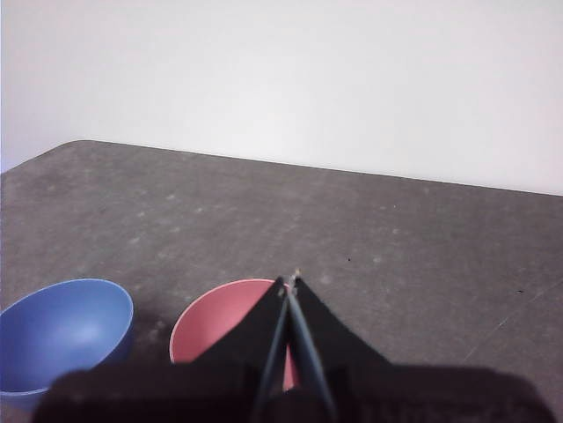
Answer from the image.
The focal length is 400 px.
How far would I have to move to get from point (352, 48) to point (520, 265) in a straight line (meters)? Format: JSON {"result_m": 0.444}
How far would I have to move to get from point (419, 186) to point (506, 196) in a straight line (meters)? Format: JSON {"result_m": 0.150}
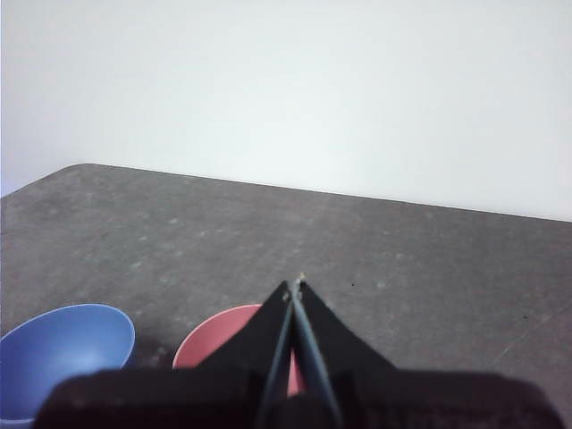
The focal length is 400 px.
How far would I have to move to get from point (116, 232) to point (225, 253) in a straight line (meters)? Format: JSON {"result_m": 0.217}
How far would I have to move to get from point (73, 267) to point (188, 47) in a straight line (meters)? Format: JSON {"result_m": 0.462}
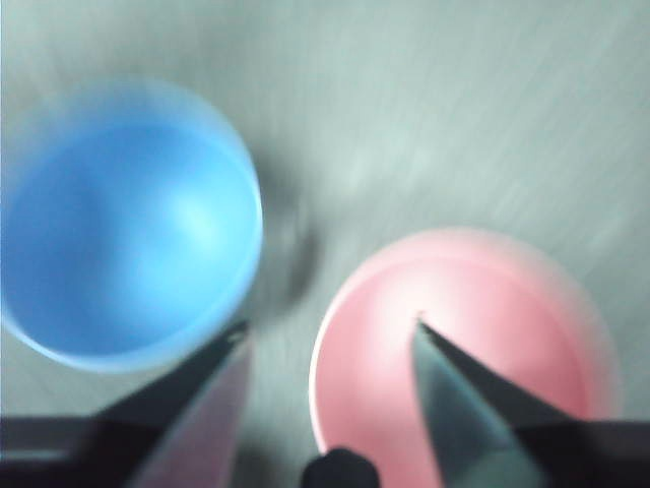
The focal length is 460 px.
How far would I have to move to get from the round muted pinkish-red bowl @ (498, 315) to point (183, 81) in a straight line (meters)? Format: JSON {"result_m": 0.281}
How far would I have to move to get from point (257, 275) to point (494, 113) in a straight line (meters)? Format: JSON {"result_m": 0.217}
